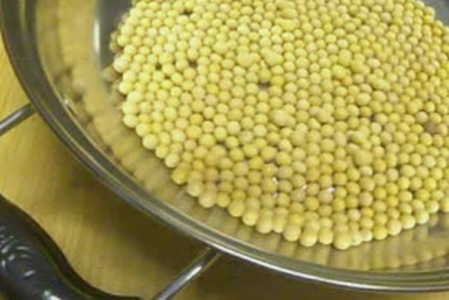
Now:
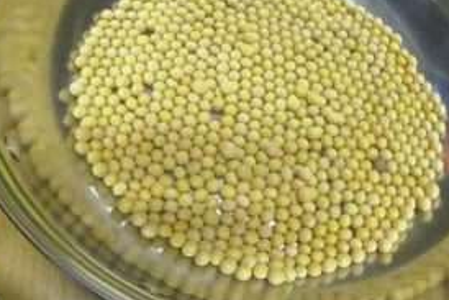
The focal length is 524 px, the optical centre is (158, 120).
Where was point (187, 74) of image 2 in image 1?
[230, 49]
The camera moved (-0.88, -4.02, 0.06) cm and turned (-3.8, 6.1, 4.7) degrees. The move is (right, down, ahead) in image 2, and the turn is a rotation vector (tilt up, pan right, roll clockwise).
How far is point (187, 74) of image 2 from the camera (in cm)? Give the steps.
Same point in image 1: (230, 49)
Lens distortion: too large to triangulate
Depth: about 24.1 cm
